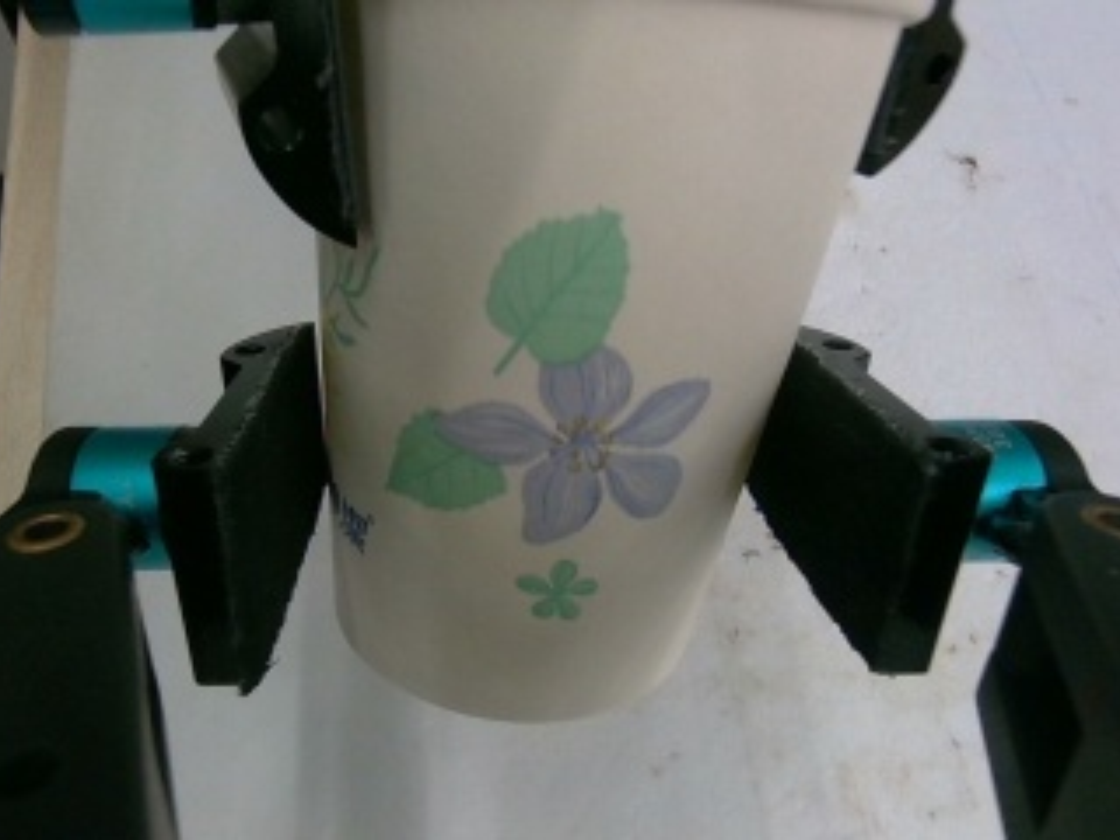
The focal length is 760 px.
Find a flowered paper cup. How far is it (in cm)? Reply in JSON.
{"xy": [617, 138], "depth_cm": 6.5}
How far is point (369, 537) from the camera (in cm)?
9.3
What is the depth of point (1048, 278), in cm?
22.5
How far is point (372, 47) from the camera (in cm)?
6.6
